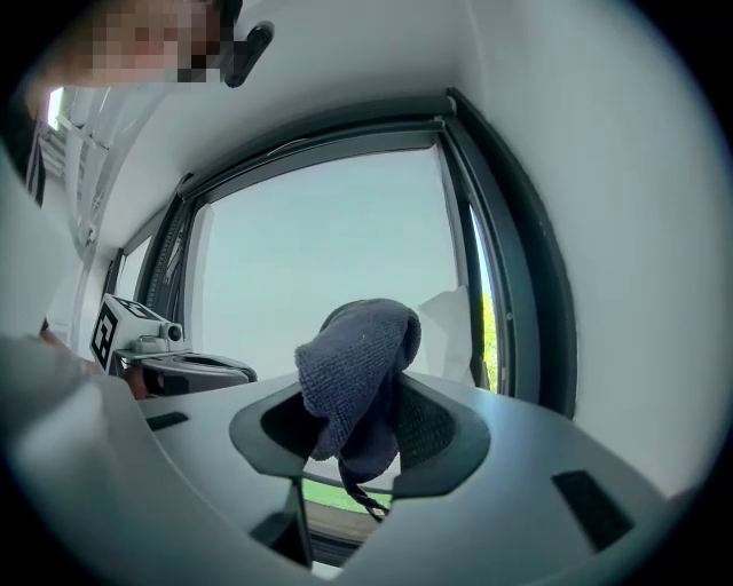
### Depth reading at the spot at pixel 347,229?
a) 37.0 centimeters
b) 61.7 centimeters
a

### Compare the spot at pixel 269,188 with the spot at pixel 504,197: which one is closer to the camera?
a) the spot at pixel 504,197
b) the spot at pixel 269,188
a

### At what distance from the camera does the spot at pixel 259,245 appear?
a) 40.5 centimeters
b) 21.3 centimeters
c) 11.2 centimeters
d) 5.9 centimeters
a

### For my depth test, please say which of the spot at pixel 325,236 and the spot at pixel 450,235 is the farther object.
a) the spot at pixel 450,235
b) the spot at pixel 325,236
b

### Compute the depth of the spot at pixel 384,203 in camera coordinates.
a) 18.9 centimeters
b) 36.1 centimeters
b

